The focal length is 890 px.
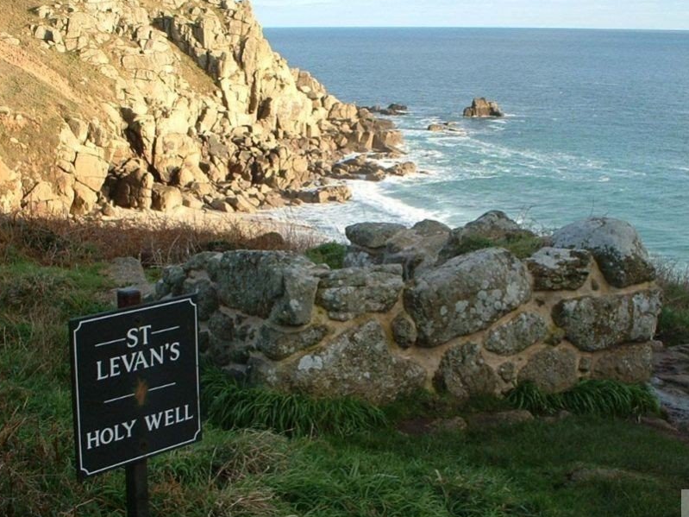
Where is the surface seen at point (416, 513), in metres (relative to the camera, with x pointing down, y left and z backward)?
(1.47, -0.41, -5.11)

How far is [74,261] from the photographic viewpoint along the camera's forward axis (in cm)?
1171

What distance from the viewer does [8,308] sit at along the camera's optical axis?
8.50m

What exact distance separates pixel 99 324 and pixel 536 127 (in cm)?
7162

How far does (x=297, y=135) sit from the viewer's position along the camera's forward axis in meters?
57.0

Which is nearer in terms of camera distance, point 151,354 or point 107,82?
point 151,354

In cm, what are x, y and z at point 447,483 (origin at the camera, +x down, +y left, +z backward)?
(143, -66, -563)

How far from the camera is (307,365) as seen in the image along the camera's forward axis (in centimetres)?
709

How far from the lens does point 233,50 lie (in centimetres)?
5813

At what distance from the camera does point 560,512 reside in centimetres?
554

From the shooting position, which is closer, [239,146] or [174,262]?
[174,262]

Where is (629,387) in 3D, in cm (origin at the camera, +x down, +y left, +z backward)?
(114, -253, -785)

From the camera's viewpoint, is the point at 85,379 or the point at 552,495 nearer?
the point at 85,379

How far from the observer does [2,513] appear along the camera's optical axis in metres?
4.35

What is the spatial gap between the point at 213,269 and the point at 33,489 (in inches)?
141

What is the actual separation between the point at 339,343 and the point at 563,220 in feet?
114

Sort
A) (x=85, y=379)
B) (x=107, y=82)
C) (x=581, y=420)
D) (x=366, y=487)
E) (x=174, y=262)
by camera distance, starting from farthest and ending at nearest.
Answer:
(x=107, y=82), (x=174, y=262), (x=581, y=420), (x=366, y=487), (x=85, y=379)

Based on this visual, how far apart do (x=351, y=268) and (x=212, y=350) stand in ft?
4.50

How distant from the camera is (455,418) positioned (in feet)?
23.7

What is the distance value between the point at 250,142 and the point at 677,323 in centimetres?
4068

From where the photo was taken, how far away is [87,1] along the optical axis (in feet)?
176

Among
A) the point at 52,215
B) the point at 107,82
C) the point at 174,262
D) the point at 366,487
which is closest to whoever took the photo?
the point at 366,487

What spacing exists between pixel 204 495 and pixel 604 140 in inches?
2536
